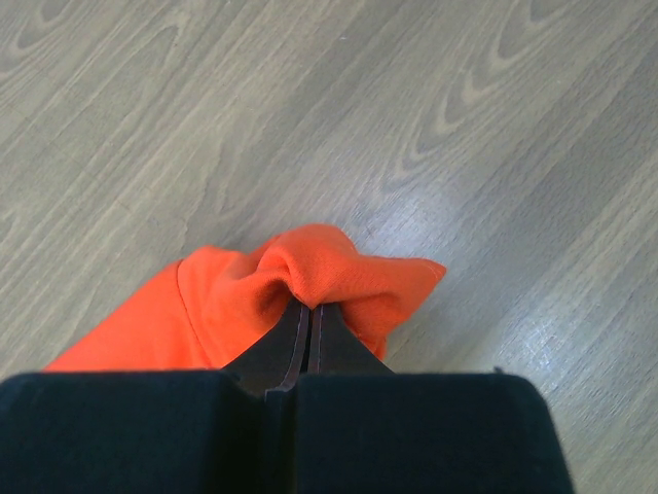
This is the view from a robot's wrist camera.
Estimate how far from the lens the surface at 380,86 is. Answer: It's about 8.6 inches away.
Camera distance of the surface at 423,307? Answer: Roughly 8.1 inches from the viewpoint.
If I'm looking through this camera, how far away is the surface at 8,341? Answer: Its depth is about 9.2 inches.
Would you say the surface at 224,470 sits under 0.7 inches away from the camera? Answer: No
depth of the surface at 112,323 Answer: Somewhere near 8.7 inches.
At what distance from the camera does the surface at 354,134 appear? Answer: Roughly 8.6 inches from the viewpoint.
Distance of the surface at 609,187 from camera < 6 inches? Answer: No
